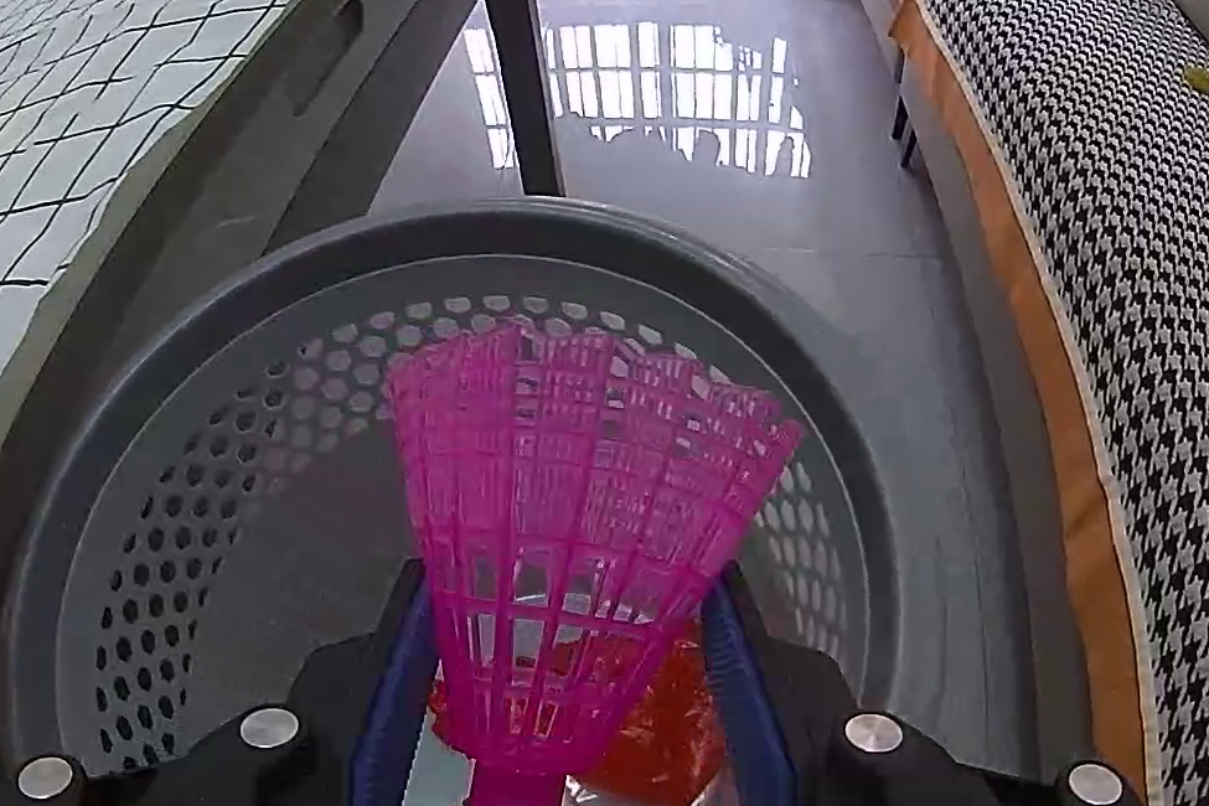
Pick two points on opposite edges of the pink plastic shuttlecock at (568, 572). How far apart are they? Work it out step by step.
Actual span ≈ 4.8 cm
Edge pixels: (403, 467), (673, 640)
Apparent span = √((673 − 403)² + (640 − 467)²) = 321 px
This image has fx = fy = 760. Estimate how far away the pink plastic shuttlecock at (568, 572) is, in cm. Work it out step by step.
Distance = focal length × actual span ÷ apparent span = 760 × 4.8 ÷ 321 = 11.4 cm
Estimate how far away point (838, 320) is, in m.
1.11
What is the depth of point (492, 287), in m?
0.26
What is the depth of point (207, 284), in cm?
29.1
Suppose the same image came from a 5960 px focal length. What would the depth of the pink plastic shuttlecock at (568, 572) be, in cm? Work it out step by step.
Distance = focal length × actual span ÷ apparent span = 5960 × 4.8 ÷ 321 = 89.1 cm
